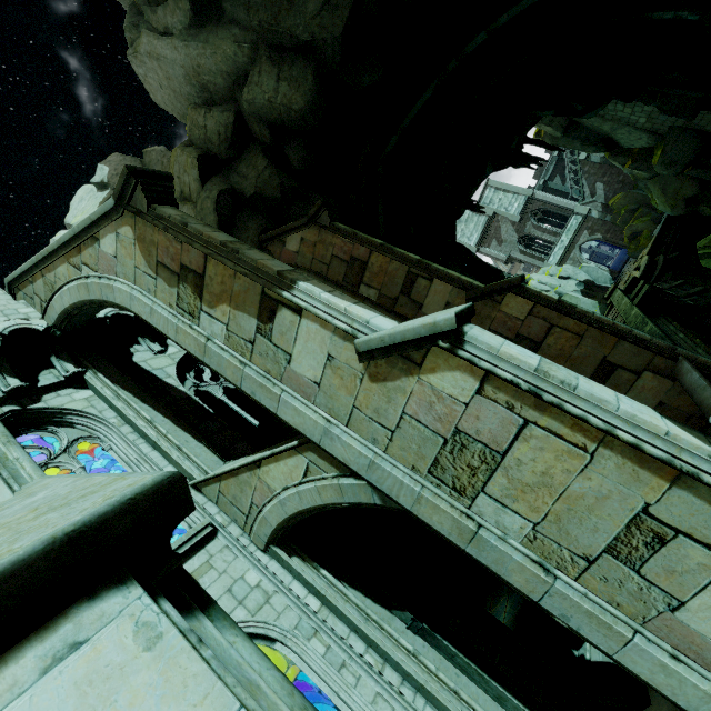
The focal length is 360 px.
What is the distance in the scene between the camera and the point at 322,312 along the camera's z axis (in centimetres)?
494

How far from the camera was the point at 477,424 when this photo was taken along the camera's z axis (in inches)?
168

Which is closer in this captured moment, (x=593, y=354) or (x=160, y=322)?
(x=160, y=322)

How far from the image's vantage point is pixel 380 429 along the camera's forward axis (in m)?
5.00

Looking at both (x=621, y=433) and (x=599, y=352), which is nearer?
(x=621, y=433)

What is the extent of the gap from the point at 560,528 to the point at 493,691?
13.1ft

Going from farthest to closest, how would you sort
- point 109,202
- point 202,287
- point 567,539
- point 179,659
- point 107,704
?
point 109,202, point 202,287, point 567,539, point 179,659, point 107,704

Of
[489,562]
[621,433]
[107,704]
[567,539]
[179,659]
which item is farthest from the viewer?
[489,562]

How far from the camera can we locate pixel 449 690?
19.4 feet

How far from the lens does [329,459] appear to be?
18.8 feet

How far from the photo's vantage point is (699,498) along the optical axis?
3328 millimetres

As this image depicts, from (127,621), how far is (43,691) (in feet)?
0.61

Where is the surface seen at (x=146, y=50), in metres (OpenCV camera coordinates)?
(-7.14, -10.40, 12.12)

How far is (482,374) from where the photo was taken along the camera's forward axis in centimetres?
407

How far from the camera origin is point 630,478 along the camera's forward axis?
3576 mm

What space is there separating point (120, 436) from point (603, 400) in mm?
9869

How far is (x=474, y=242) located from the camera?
155 ft

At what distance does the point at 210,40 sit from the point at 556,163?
4593 centimetres

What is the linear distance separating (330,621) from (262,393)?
447cm

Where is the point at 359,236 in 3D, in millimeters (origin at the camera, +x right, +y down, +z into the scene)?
(119, -3659, 10891)

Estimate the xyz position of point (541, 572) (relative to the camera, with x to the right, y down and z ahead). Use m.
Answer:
(2.23, 2.60, 4.26)

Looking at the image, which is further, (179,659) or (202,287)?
(202,287)

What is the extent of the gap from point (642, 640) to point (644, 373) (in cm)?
604
